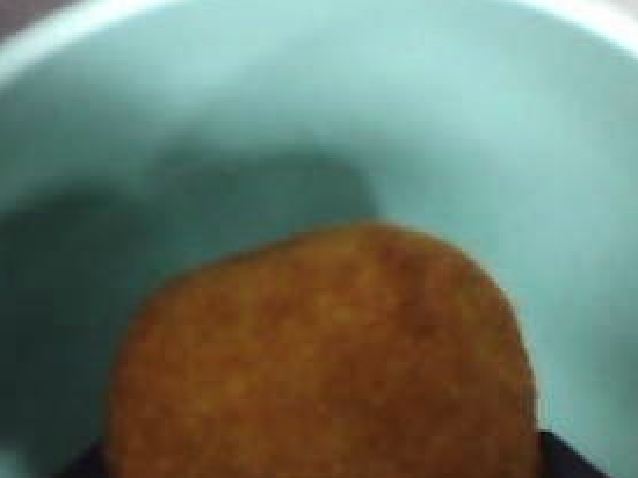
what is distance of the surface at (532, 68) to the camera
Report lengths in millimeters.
~121mm
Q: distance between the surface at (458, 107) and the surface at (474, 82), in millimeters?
~7mm
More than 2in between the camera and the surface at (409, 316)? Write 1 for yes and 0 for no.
1
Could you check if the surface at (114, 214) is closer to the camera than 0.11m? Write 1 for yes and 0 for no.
0
